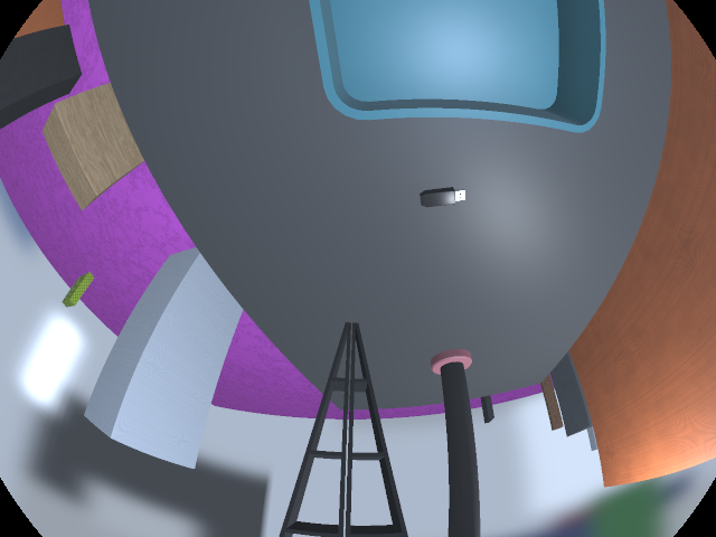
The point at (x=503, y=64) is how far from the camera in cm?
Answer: 15.4 centimetres.
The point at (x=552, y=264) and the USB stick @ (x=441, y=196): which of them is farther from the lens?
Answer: The point at (x=552, y=264).
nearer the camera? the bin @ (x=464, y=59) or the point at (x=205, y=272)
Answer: The bin @ (x=464, y=59).
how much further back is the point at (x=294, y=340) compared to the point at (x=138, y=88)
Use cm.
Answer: 31.6 centimetres.
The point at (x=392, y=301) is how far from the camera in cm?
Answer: 38.3 centimetres.
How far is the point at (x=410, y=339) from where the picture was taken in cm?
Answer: 45.7 centimetres.
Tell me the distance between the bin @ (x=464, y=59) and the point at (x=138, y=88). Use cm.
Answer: 34.2 centimetres.
